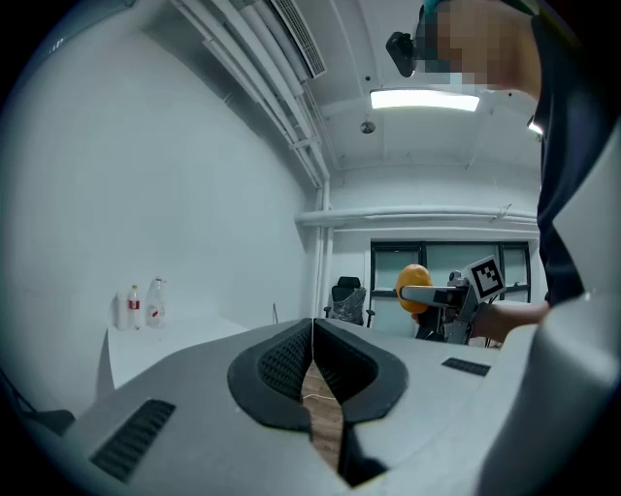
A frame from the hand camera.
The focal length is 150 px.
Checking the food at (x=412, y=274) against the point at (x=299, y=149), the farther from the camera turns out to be the point at (x=299, y=149).
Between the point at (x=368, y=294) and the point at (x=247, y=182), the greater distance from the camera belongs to the point at (x=368, y=294).
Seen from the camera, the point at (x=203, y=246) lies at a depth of 1.0 meters.
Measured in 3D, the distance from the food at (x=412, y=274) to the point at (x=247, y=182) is 1.6 meters.
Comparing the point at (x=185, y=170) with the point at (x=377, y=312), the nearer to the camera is the point at (x=185, y=170).
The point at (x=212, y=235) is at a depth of 1.1 meters.
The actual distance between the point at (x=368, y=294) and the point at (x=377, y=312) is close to 0.5 meters.
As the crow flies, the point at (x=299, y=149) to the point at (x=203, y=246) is 1.7 meters.
